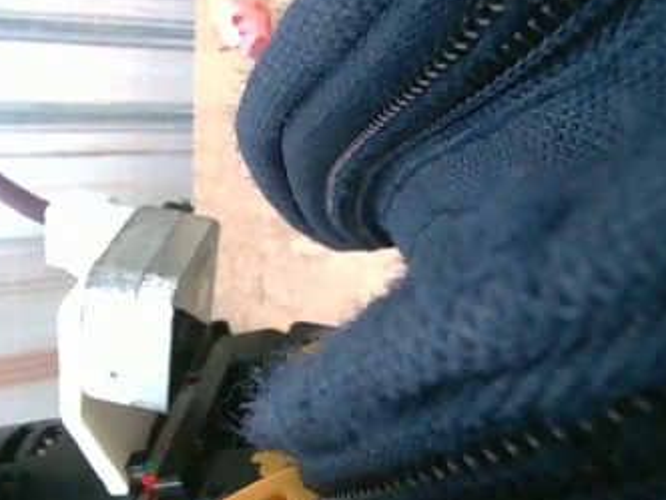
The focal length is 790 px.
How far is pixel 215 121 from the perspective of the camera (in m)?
0.63

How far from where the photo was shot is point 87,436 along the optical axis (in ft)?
0.61

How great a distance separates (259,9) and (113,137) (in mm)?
229

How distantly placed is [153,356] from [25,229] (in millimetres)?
566

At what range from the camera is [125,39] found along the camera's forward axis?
0.69 meters

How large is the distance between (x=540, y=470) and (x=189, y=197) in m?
0.72

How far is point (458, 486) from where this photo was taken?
62mm

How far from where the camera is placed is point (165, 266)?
177 millimetres

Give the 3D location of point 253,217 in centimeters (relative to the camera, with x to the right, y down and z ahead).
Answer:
(-5.9, -2.4, 59.0)

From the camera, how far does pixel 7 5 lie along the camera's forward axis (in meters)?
0.63

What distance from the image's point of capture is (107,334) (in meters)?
0.17

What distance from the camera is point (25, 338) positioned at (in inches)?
28.41

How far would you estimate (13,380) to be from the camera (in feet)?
2.38

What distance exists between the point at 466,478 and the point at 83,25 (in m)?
0.68

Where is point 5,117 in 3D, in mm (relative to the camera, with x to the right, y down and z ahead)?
(-271, -110, 657)

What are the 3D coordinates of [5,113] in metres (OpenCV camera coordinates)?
(-0.271, -0.113, 0.656)
